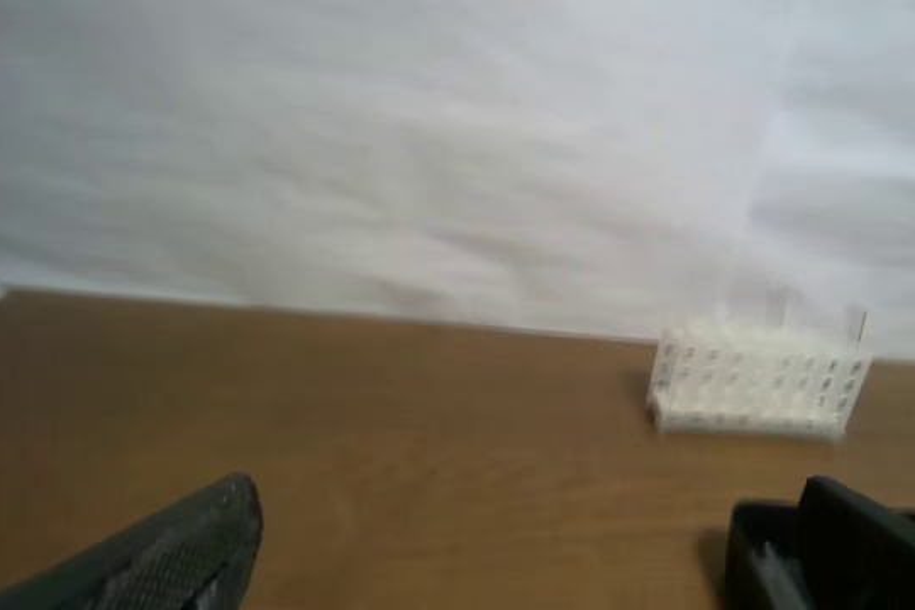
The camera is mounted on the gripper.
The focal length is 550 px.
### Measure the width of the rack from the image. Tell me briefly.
The rack measures 9.5 centimeters across.

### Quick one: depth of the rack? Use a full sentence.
The camera's distance to the rack comes out to 48.4 centimeters.

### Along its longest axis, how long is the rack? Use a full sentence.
The estimate for the length of the rack is 18.4 centimeters.

